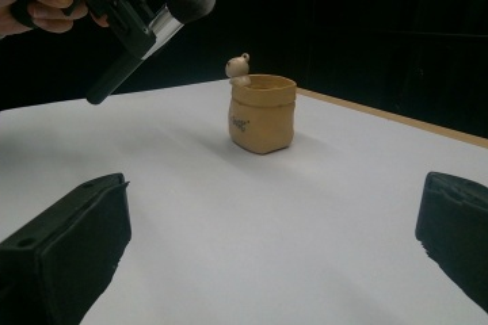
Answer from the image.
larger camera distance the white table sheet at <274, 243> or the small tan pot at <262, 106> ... the small tan pot
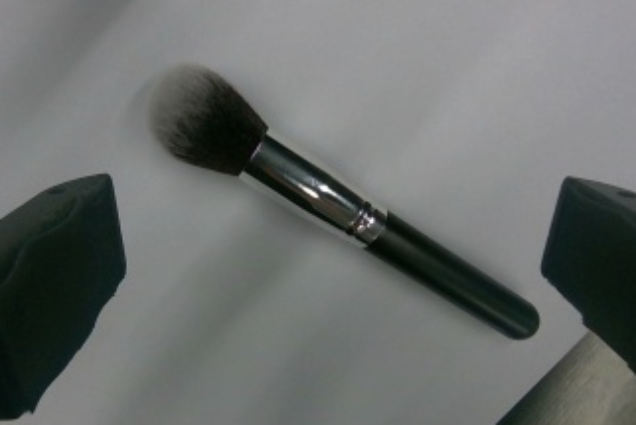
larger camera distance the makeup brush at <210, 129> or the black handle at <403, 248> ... the black handle
